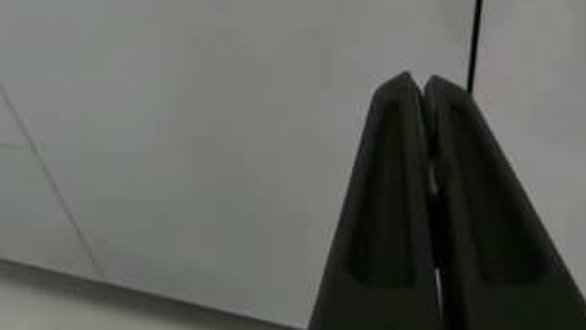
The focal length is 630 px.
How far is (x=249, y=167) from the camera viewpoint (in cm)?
51.4

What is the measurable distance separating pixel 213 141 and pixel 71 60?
122 millimetres

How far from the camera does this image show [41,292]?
0.889m

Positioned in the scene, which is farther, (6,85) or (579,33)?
(6,85)

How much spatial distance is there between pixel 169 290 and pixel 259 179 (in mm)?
262

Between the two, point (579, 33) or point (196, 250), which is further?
point (196, 250)

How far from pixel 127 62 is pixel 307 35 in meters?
0.153

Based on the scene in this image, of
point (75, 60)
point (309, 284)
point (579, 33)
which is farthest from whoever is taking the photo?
point (309, 284)

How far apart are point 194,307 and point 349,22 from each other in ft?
1.821

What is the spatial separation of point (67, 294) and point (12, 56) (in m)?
0.442

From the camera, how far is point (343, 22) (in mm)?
377

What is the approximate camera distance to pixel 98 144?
0.569 m

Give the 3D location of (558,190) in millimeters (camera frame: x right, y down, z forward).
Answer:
(182, 19, 411)

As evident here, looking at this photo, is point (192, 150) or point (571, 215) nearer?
point (571, 215)

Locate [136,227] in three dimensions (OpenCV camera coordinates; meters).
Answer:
(-0.149, 0.060, 0.647)

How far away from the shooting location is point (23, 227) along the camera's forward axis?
28.97 inches

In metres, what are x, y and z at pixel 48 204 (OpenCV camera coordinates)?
(-0.243, 0.038, 0.679)

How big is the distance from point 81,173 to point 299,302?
0.792 ft

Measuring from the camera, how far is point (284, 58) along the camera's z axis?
417 mm

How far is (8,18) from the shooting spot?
49.1 centimetres

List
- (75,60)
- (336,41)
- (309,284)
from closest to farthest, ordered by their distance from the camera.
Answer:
1. (336,41)
2. (75,60)
3. (309,284)

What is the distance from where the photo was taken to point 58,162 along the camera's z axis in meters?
0.611

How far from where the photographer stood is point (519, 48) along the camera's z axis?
1.128 ft
